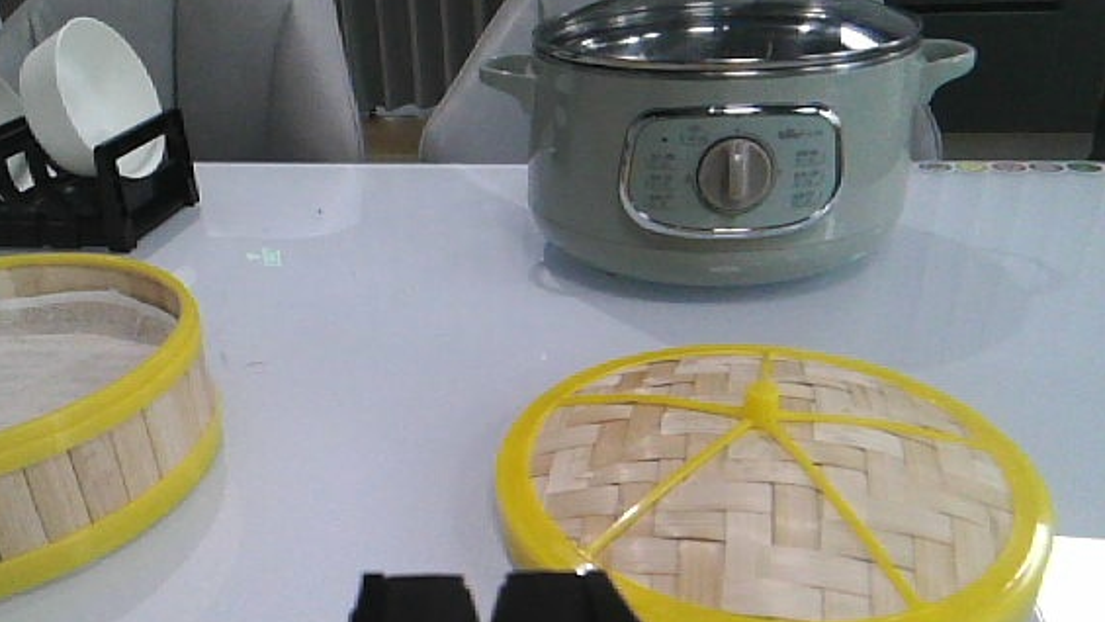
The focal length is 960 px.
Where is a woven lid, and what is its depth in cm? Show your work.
Location: (808, 519)
Edge pixels: (500, 492), (1047, 546)
Apparent span = √((1047 − 500)² + (546 − 492)²) = 550 px
Real span ≈ 20.3 cm
Distance = focal length × real span / apparent span = 960 × 20.3 / 550 = 35.4 cm
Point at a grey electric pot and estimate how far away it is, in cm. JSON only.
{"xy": [722, 132], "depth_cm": 52.5}
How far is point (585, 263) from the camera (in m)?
0.62
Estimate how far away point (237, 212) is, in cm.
78.7
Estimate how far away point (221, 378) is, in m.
0.54
